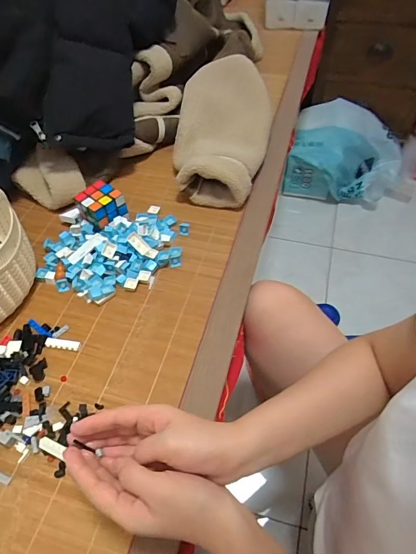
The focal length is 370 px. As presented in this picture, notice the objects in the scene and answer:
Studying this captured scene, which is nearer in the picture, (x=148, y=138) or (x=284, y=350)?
(x=284, y=350)

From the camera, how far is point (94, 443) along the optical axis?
0.35 meters

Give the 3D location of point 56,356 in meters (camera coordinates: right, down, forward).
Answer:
(-0.205, 0.109, 0.495)

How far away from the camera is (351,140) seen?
134.3cm

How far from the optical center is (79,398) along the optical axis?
0.46 meters

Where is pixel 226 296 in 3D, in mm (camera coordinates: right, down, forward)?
(28, 30, 548)

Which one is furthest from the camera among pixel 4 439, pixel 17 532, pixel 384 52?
pixel 384 52

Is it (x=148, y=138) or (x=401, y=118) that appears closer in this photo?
(x=148, y=138)

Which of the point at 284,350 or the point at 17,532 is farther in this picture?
the point at 284,350

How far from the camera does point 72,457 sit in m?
0.32

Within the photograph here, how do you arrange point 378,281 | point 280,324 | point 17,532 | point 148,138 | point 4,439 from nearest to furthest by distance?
1. point 17,532
2. point 4,439
3. point 280,324
4. point 148,138
5. point 378,281

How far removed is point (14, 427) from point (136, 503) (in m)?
0.22

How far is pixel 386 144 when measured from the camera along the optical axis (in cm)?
139.3

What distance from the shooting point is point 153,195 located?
2.297 ft

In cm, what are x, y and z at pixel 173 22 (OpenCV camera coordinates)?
(-7.8, -57.4, 84.4)

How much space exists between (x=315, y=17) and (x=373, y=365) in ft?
3.82

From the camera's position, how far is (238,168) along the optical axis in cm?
64.2

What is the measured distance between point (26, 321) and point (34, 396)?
0.12m

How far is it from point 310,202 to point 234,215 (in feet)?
2.63

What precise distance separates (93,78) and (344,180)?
1.00 meters

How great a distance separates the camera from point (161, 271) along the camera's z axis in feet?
1.90

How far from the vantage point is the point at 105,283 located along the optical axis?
560mm

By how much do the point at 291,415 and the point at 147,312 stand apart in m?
0.27
